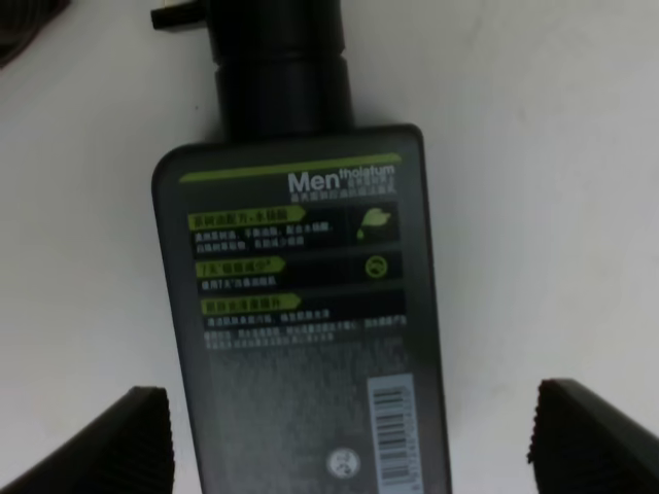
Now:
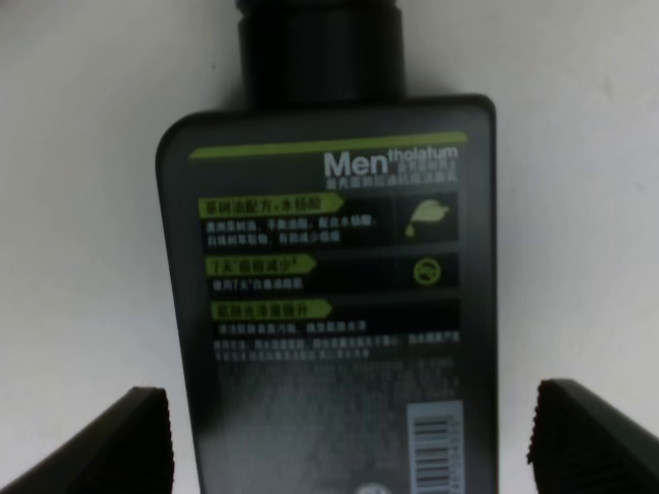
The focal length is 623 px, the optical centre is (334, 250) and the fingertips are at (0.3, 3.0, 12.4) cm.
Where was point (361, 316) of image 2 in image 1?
[325, 306]
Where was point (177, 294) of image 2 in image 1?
[172, 295]
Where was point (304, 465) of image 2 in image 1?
[284, 436]
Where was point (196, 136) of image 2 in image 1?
[185, 163]
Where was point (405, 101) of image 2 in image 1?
[351, 130]
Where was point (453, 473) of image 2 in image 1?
[409, 436]
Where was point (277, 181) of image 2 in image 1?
[251, 198]
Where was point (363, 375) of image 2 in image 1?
[330, 355]
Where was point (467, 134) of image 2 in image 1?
[401, 155]
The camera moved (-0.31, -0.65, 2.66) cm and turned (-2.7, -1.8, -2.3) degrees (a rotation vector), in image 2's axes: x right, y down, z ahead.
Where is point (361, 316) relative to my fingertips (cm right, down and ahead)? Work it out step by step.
Match in image 1: (325, 306)
Lens distortion: small
Corrected for the turn = (325, 306) rotated by (2.7, 1.8, 2.3) degrees = (343, 277)
Shift in y = 277 - 316 = -39 px
Pixels from centre = 277 - 250 = 27 px
Depth = (focal length * move down - pixels from centre * move ahead) / shift = (623 * (-0.65) - 27 * 2.66) / (-39) = (-404.95 - 71.82) / (-39) = -476.77 / (-39) = 12.2 cm
Right of the camera = (x - centre x) * depth / focal length = (361 - 334) * 12.2 / 623 = 0.5 cm
Down from the camera = (y - centre y) * depth / focal length = (316 - 250) * 12.2 / 623 = 1.3 cm
From the fingertips = (right, down, depth) - fingertips = (0.5, 1.3, 12.2) - (0.3, 3.0, 12.4) = (0.2, -1.7, -0.2) cm
Between the fingers? maybe
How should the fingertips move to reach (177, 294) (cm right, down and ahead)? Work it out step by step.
Match in image 1: (172, 295)
Lens distortion: small
Corrected for the turn = (172, 295) rotated by (2.7, 1.8, 2.3) degrees = (192, 259)
Shift in y = 259 - 294 = -35 px
Pixels from centre = 259 - 250 = 9 px
Depth = (focal length * move down - pixels from centre * move ahead) / shift = (623 * (-0.65) - 9 * 2.66) / (-35) = (-404.95 - 23.94) / (-35) = -428.89 / (-35) = 12.3 cm
Right of the camera = (x - centre x) * depth / focal length = (177 - 334) * 12.3 / 623 = -3.1 cm
Down from the camera = (y - centre y) * depth / focal length = (294 - 250) * 12.3 / 623 = 0.9 cm
From the fingertips = (right, down, depth) - fingertips = (-3.1, 0.9, 12.3) - (0.3, 3.0, 12.4) = (-3.4, -2.1, -0.1) cm
Between the fingers? no
